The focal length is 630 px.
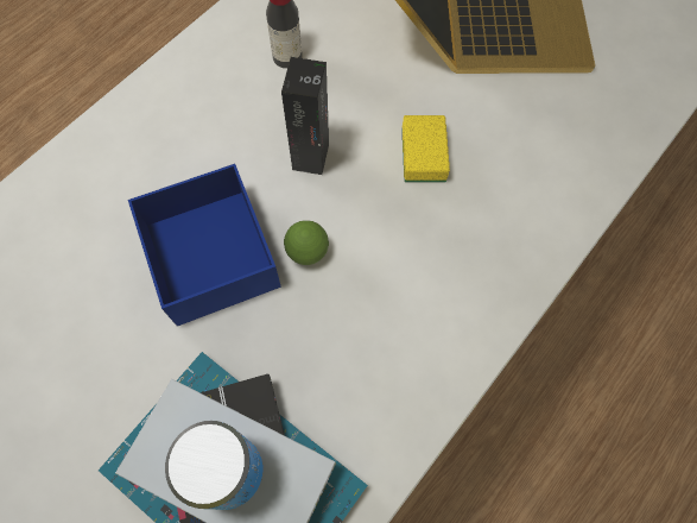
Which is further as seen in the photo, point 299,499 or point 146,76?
point 146,76

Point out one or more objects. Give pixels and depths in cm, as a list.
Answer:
- sponge [425,149]: 84.7 cm
- bin [203,245]: 82.3 cm
- box [280,458]: 66.3 cm
- bottle [283,24]: 84.9 cm

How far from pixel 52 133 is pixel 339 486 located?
55.78 inches

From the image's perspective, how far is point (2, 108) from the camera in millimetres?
1741

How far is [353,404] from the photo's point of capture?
75.2cm

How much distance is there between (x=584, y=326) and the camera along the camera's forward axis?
1.526 meters

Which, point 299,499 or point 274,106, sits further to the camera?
point 274,106

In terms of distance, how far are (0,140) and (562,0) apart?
1.467 m

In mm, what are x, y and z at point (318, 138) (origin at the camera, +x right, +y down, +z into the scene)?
(-37, -153, 782)

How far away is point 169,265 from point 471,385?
1.342ft

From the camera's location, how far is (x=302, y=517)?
64.2 cm

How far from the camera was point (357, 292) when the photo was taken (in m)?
0.804

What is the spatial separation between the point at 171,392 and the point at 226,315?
0.439 feet

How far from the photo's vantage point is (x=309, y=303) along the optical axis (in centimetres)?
79.8

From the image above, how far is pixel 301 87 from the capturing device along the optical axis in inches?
27.91

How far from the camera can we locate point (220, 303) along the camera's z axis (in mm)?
774

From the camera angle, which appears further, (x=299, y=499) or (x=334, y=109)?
(x=334, y=109)

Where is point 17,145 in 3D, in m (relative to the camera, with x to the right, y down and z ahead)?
(-0.890, -0.311, 1.698)
